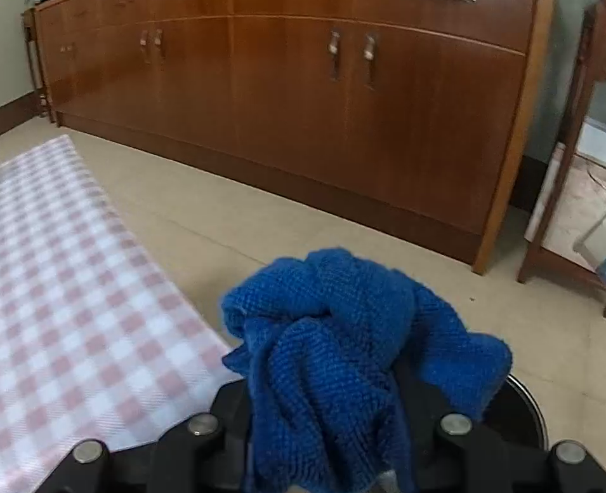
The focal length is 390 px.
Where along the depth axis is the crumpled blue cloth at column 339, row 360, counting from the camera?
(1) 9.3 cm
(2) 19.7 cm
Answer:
1
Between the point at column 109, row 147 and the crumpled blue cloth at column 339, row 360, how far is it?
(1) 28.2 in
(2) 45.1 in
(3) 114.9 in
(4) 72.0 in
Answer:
4
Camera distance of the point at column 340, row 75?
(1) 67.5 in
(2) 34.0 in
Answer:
2
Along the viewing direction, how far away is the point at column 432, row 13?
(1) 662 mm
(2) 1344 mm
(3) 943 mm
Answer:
1
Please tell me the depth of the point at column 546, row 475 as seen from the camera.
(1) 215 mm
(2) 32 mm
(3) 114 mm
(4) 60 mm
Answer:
4
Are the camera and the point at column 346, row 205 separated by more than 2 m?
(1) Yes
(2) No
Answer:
2
